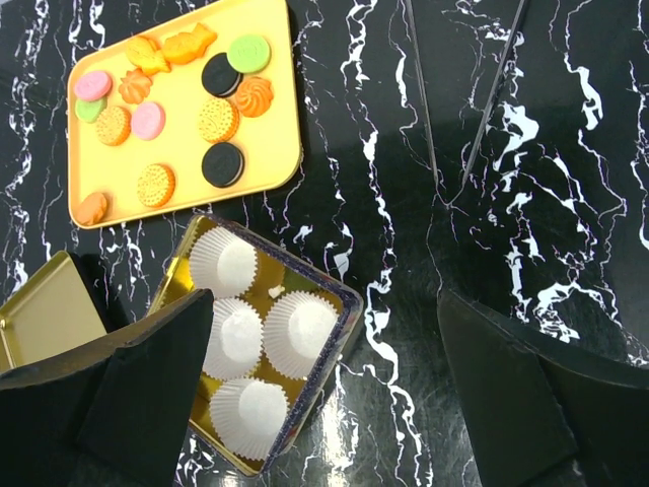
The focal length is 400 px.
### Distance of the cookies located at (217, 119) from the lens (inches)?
16.2 in.

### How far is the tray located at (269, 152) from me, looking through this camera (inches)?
15.7 in.

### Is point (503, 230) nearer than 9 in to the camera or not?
No.

